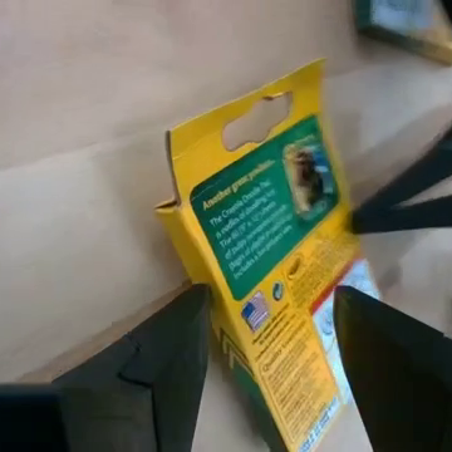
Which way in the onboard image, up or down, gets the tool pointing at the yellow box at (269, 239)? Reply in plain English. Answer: It's up.
